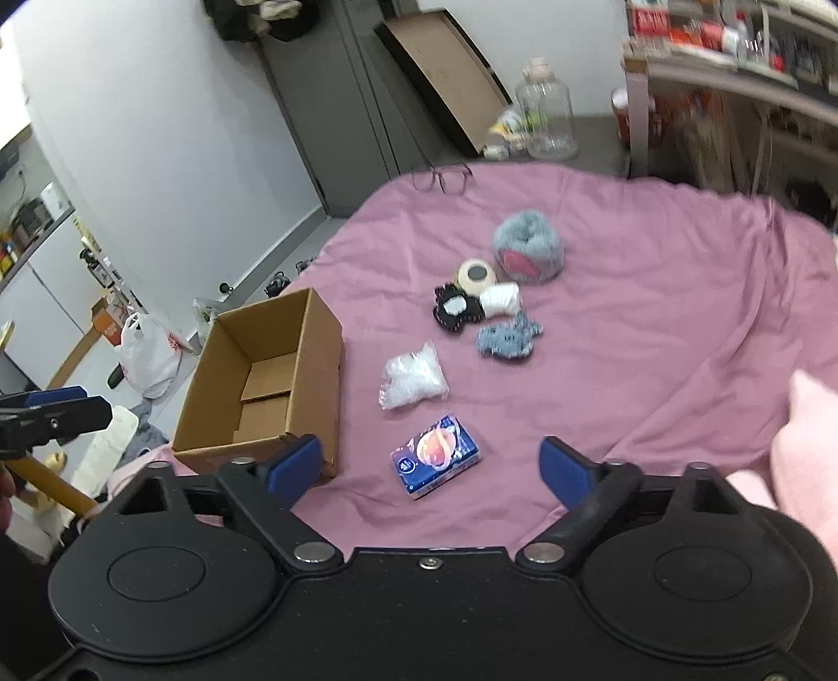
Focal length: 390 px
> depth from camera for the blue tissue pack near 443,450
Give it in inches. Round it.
13 in.
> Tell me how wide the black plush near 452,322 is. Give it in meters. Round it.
0.05 m.
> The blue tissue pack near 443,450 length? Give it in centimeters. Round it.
7 cm.
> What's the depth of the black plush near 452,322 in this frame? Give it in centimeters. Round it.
45 cm.
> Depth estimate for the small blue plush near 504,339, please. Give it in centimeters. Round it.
40 cm.
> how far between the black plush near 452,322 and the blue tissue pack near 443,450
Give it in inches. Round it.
7 in.
